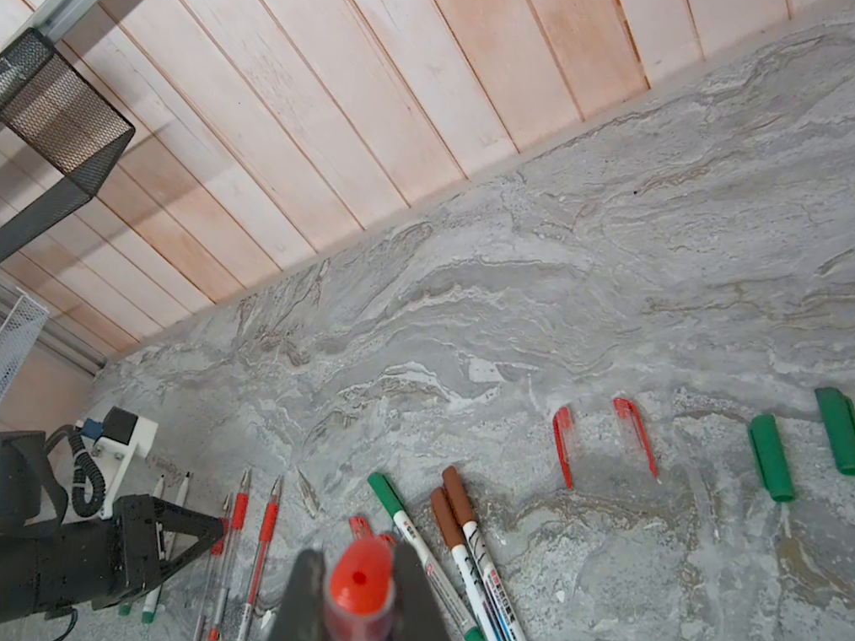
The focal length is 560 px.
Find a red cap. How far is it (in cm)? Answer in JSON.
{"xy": [359, 582], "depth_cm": 8.0}
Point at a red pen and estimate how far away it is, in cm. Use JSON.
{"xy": [269, 522], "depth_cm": 49.9}
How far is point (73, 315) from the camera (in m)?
0.92
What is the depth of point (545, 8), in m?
0.52
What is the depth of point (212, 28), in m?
0.58
